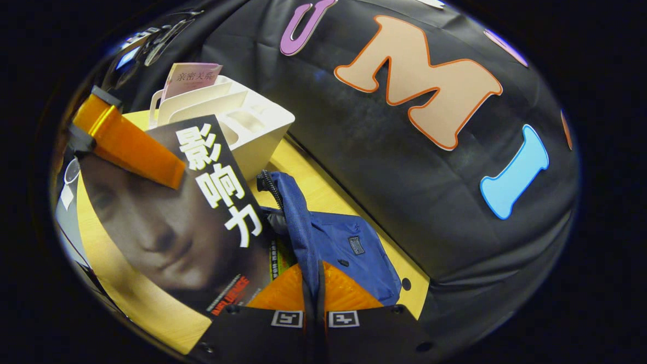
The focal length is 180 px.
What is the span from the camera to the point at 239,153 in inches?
10.78

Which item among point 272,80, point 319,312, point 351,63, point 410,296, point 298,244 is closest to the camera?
point 319,312

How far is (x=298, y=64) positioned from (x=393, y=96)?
0.318m

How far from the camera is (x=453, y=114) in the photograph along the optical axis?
28.9cm

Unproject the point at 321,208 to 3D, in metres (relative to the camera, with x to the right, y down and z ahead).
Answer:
(-0.006, 0.084, 0.485)

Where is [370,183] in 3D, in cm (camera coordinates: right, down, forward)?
(13.9, 0.4, 50.5)

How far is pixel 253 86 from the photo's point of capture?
575 millimetres

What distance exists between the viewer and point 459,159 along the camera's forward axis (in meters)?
0.328

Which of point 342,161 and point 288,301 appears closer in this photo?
point 288,301

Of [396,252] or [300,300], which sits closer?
[300,300]

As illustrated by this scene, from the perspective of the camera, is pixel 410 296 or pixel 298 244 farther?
pixel 410 296

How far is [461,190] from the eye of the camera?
353mm

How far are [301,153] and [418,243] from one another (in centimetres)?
54.0

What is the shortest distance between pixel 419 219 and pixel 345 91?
456 mm

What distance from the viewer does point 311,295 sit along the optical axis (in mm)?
86

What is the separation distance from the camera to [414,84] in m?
0.303

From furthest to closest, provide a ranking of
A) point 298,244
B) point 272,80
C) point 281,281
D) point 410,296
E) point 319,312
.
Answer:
point 272,80, point 410,296, point 298,244, point 281,281, point 319,312

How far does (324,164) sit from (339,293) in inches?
20.09

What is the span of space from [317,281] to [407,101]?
0.425 metres

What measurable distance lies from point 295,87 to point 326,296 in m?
0.590

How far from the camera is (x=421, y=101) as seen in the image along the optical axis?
31.8 cm

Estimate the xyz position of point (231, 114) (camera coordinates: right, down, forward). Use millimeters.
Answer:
(-188, -160, 301)

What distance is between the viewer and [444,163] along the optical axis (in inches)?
14.03
